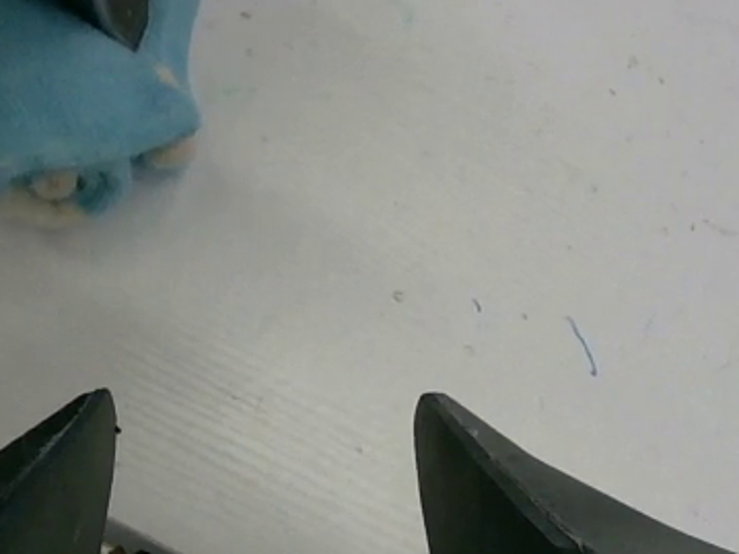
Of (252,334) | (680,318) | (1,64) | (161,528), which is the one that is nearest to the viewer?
(1,64)

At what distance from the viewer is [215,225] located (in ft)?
0.931

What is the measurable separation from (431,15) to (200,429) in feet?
0.639

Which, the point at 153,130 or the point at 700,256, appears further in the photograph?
the point at 700,256

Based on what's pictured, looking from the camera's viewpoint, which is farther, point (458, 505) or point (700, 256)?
point (700, 256)

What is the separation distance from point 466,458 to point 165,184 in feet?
0.642

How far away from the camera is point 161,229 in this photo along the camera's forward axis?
27.7 cm

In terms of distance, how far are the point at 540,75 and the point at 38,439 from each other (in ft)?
0.944

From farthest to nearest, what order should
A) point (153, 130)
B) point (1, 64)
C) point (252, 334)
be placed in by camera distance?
point (252, 334) > point (153, 130) > point (1, 64)

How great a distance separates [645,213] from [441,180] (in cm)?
8.9

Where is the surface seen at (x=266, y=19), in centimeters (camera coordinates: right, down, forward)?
(-4.0, -10.0, 31.7)

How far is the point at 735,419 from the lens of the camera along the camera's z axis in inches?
13.00

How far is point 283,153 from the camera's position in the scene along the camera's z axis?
30.1 centimetres

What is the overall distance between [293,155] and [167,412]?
4.19 inches

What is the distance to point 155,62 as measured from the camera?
0.736 feet

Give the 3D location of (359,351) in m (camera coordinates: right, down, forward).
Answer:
(-0.004, 0.026, 0.287)

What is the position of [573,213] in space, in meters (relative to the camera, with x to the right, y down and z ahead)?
(0.080, -0.025, 0.335)

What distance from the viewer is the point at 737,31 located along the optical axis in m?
0.397

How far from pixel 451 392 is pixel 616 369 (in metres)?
0.069

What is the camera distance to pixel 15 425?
241 millimetres

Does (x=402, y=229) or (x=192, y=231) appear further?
(x=402, y=229)

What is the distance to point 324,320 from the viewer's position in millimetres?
286

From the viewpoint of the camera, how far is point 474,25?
348 millimetres
